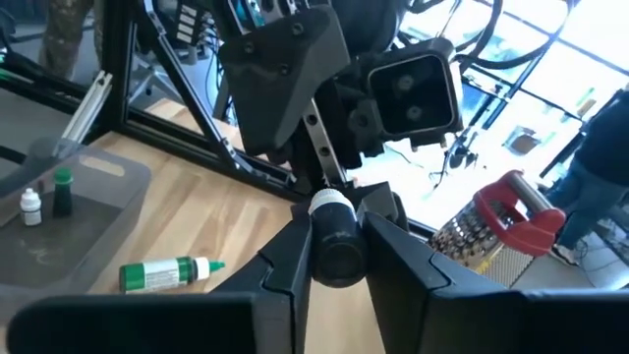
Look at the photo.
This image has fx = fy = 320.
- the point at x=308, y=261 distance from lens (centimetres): 8.5
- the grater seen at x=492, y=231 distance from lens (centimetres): 43.8
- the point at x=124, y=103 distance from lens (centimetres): 54.7
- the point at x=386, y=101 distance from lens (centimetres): 18.9
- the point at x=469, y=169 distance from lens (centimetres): 337.9
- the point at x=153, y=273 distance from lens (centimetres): 35.8
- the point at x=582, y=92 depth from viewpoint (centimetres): 352.2
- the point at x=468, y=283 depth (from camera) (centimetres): 6.0
